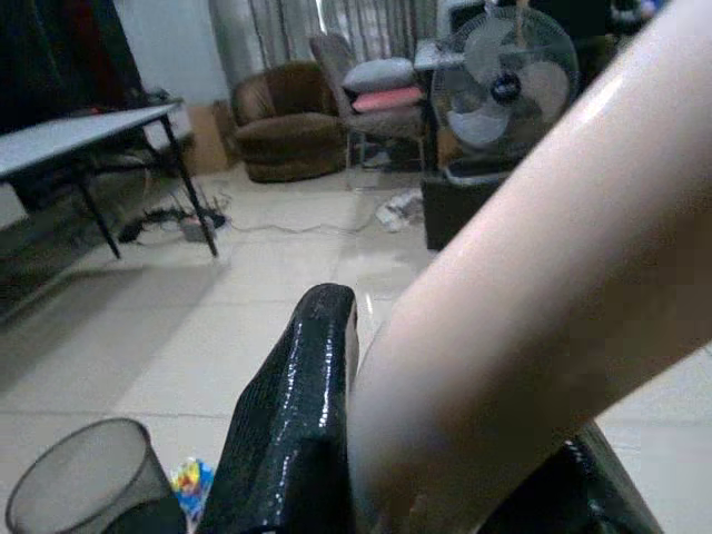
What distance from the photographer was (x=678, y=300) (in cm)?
6.4

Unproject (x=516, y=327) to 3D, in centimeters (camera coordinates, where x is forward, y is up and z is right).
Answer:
(7.1, -1.0, 2.5)

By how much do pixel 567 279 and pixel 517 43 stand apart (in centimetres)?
144.3

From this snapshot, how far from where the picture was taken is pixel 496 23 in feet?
4.237

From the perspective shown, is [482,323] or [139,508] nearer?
[482,323]

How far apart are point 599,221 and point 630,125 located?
1.4cm

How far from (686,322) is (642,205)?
19 millimetres

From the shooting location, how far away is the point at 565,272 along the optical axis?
6.7 centimetres

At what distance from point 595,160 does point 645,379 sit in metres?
0.039

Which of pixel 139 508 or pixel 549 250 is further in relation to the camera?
pixel 139 508

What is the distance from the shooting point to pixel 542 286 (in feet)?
0.227

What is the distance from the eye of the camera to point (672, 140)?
6.0 cm

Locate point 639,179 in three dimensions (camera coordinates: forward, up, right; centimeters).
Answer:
(6.2, 1.1, 3.9)

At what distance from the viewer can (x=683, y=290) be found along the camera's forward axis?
0.063m

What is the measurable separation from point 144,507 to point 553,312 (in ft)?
2.937

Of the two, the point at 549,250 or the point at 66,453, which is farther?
the point at 66,453

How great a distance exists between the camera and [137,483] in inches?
29.78

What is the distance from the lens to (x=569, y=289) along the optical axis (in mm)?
68

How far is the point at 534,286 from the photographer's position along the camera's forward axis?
70 mm

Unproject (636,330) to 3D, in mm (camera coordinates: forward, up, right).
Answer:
(67, -10, 42)
